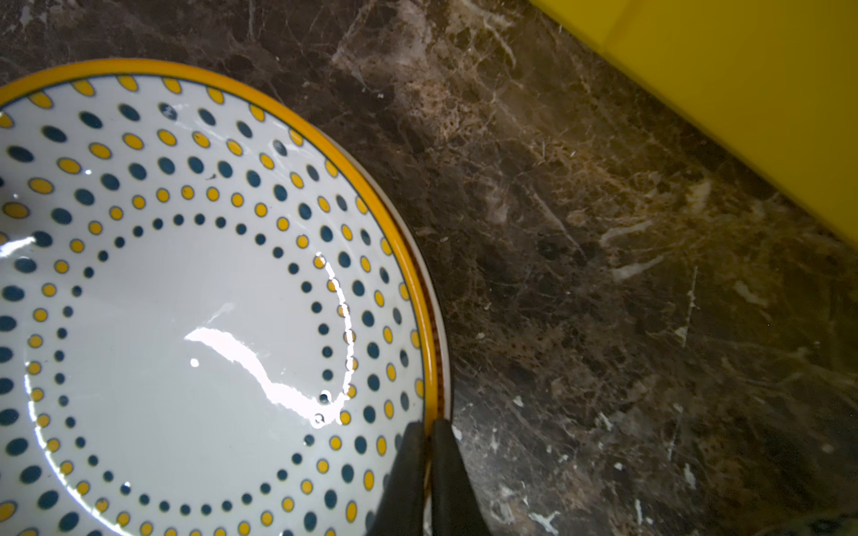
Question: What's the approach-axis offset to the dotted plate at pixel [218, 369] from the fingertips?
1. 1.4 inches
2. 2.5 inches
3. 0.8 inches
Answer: 1

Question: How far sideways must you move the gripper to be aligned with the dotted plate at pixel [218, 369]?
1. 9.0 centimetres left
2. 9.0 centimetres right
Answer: 1

